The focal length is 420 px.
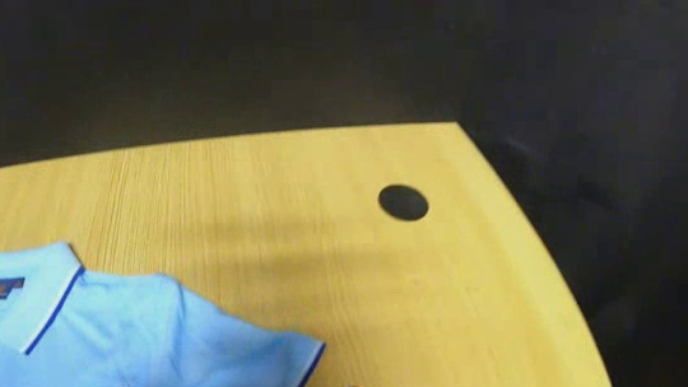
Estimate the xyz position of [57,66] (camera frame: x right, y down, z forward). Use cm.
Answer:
(-26.3, -14.9, 30.5)

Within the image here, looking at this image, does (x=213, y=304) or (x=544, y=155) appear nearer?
(x=213, y=304)

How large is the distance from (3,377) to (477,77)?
1.873 feet

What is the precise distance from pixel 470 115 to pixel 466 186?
122 mm

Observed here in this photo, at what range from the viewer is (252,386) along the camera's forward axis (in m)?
0.248

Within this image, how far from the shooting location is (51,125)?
14.26 inches

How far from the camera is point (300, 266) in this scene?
1.104 ft

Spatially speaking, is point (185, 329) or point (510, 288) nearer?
point (185, 329)

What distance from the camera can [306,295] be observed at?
31.4 cm

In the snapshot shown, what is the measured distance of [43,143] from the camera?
1.248 ft

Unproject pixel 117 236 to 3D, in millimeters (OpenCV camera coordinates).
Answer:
(-209, 44, 336)

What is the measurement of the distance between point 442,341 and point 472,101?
32.5cm

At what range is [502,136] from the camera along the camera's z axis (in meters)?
0.520

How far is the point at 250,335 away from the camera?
279 mm

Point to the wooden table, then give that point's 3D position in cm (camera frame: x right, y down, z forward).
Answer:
(307, 264), at (-3.0, 6.8, 34.0)

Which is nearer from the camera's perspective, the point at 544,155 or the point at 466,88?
the point at 466,88

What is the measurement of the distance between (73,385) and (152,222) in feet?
0.628

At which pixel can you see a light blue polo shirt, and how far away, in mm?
(27,365), 210 mm

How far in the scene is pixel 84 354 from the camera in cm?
23.0
